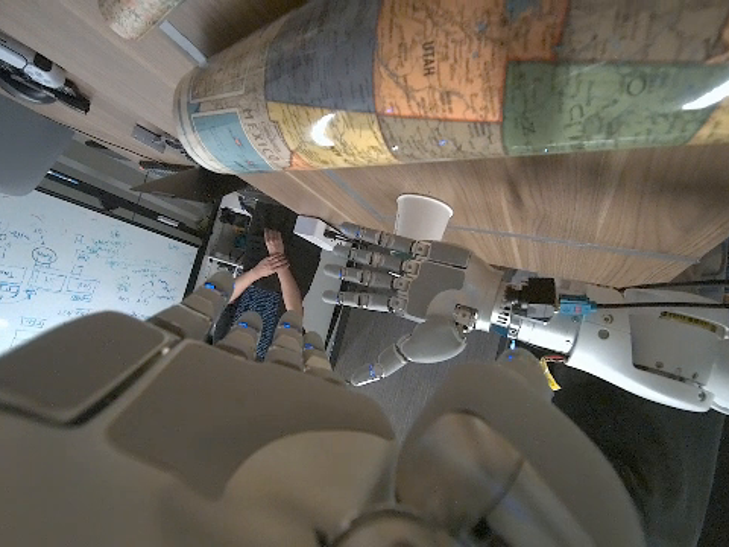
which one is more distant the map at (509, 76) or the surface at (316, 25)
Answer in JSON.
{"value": "surface at (316, 25)"}
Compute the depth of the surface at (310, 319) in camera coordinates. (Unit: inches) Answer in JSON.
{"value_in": 73.5}
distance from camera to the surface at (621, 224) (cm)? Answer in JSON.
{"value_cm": 39.0}
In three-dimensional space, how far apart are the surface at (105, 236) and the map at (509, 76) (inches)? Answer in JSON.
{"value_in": 79.4}
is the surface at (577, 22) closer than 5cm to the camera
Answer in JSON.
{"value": false}
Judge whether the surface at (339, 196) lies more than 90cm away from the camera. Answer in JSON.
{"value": false}
